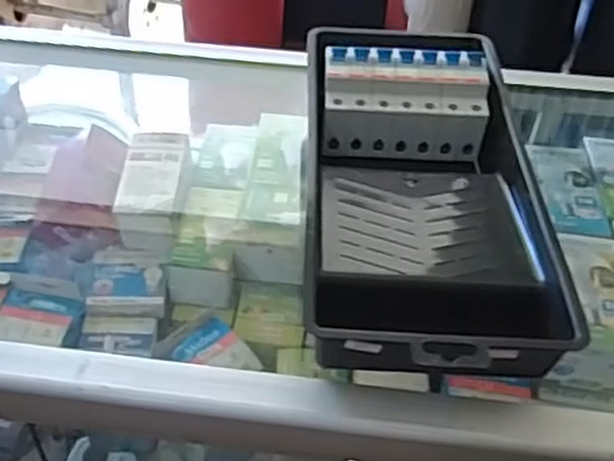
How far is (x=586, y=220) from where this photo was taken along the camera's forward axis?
2.114 ft

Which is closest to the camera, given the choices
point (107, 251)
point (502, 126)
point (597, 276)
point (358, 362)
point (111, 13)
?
point (358, 362)

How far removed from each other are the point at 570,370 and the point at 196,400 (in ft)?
0.961

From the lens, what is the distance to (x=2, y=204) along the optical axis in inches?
28.05

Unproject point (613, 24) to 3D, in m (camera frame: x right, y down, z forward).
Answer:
(0.601, -0.405, 1.446)

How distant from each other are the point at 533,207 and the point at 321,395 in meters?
0.181

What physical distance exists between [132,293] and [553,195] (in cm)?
38.3

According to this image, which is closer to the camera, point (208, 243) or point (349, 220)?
point (349, 220)

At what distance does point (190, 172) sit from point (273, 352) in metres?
0.204

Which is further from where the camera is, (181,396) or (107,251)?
(107,251)

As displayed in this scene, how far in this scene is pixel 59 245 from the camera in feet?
2.199

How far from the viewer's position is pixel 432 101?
55.7 cm

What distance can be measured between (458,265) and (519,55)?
3.758 feet

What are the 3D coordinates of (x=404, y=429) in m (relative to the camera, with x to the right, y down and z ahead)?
(0.061, 0.124, 0.461)

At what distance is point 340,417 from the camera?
46.0 centimetres

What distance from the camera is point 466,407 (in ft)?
1.504

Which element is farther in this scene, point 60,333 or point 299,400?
point 60,333

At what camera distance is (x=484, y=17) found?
4.787 ft

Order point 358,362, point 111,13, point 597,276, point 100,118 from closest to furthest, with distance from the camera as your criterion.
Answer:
point 358,362 → point 597,276 → point 100,118 → point 111,13

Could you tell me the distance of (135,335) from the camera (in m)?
0.614

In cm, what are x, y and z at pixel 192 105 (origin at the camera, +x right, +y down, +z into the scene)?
(-28.5, -31.3, 179.7)

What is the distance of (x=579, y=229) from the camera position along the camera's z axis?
0.638 metres

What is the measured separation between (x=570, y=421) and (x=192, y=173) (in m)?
0.413
